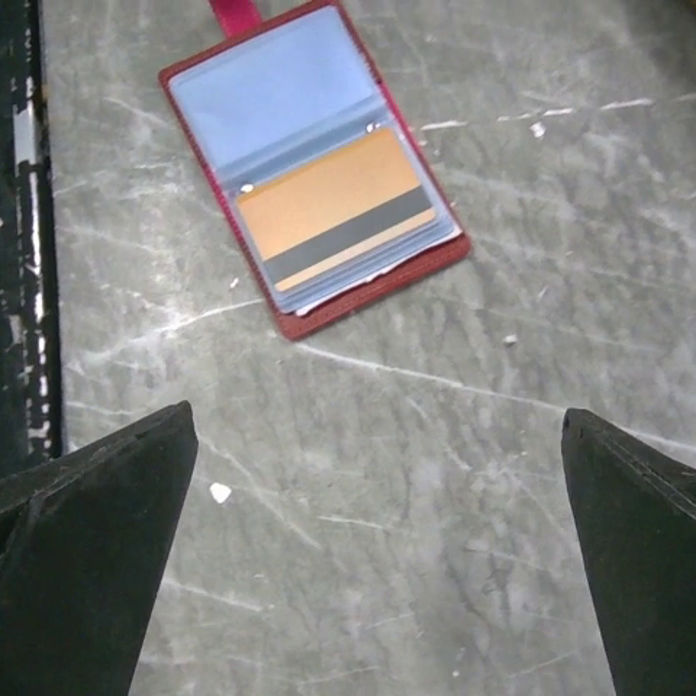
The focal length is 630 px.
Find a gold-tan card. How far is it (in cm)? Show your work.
Pixel: (334, 209)
Edges: (255, 247), (413, 171)
Span in pixels = sqrt((413 - 255)^2 + (247 - 171)^2) = 175 px
True span: about 8.6 cm
Distance = focal length * true span / span in pixels = 630 * 8.6 / 175 = 31.0 cm
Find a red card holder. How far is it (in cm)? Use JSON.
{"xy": [303, 326], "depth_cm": 30.9}
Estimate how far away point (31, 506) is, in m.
0.086
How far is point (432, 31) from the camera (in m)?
0.335
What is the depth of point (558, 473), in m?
0.306
